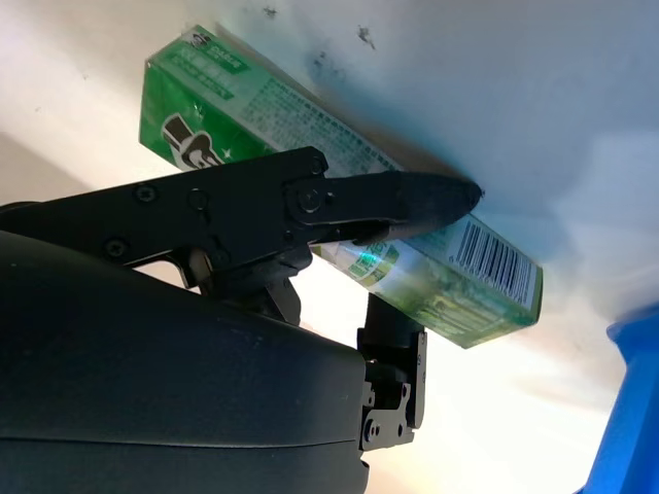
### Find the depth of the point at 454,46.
Approximately 3.6 inches.

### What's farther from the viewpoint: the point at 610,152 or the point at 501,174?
The point at 501,174 is the more distant one.

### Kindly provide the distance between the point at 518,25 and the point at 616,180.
Around 1.9 inches.

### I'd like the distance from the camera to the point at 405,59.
That's 4.0 inches.

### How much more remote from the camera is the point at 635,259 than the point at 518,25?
1.6 inches behind.

